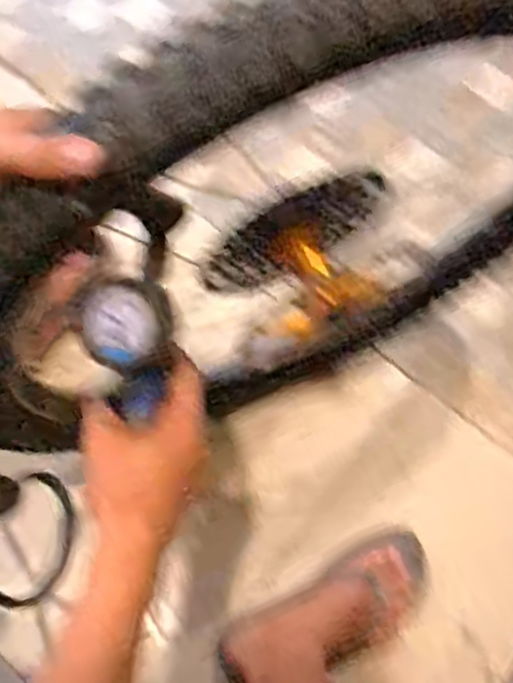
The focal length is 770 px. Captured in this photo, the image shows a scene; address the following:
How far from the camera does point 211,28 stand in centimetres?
41.4

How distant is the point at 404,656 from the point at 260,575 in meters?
0.190

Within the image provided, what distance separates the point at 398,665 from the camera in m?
0.907

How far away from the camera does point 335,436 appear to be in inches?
40.62

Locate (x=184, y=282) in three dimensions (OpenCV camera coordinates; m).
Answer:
(-0.083, -0.069, 0.889)

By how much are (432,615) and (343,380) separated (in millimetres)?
305

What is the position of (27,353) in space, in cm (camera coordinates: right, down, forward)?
(-15.9, 0.8, 53.5)

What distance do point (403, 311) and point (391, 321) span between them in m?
0.022

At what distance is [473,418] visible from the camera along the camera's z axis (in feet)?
3.498

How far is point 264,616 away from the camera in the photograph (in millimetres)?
954

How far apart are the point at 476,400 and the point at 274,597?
0.380 m

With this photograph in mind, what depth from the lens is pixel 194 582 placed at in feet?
3.173

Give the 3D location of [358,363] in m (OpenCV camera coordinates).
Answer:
(0.139, 0.029, 1.056)

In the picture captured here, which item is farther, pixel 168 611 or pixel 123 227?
pixel 168 611

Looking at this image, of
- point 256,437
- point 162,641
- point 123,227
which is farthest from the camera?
point 256,437

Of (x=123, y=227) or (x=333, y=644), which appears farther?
(x=333, y=644)

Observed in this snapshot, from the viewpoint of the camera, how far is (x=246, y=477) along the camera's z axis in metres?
1.014

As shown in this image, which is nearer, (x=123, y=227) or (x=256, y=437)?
(x=123, y=227)

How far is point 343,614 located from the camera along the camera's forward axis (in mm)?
947

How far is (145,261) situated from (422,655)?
2.037ft

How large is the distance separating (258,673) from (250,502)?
0.653ft

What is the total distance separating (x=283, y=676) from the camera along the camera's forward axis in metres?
0.911

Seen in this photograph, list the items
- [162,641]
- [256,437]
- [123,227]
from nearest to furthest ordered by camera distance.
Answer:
[123,227], [162,641], [256,437]
